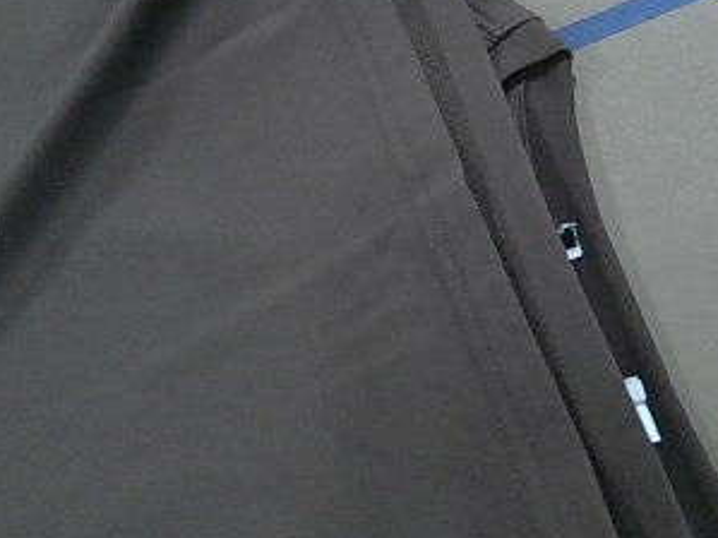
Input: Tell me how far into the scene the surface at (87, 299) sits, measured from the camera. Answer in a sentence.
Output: The camera sees the surface at (87, 299) at a depth of 38.9 cm.
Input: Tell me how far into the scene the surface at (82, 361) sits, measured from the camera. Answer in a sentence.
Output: The camera sees the surface at (82, 361) at a depth of 37.8 cm.
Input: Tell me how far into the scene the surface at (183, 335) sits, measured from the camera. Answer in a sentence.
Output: The camera sees the surface at (183, 335) at a depth of 36.4 cm.
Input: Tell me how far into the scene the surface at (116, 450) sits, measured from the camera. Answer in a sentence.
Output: The camera sees the surface at (116, 450) at a depth of 35.8 cm.
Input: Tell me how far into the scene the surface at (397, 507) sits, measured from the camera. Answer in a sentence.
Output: The camera sees the surface at (397, 507) at a depth of 30.6 cm.
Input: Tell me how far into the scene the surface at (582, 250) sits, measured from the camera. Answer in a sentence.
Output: The camera sees the surface at (582, 250) at a depth of 31.2 cm.
